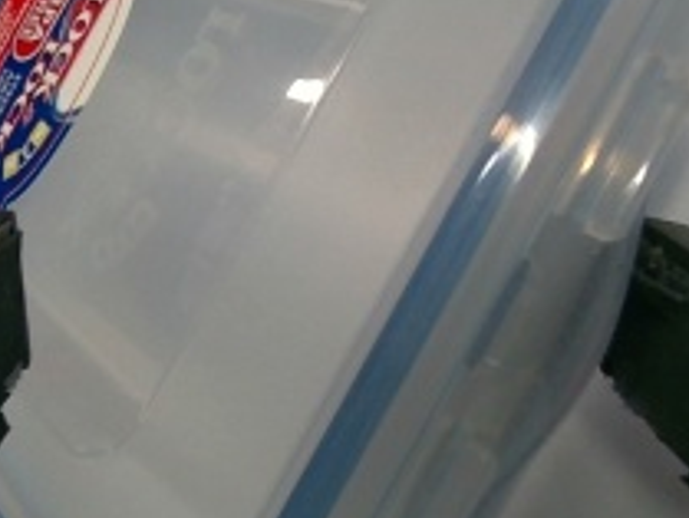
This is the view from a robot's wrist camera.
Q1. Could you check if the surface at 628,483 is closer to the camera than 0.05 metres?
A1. No

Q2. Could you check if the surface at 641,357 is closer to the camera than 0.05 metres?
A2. No

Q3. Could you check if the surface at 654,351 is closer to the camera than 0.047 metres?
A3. No

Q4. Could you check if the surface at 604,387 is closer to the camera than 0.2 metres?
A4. Yes

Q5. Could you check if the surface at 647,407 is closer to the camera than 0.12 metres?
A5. Yes

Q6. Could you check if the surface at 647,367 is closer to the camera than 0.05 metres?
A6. No

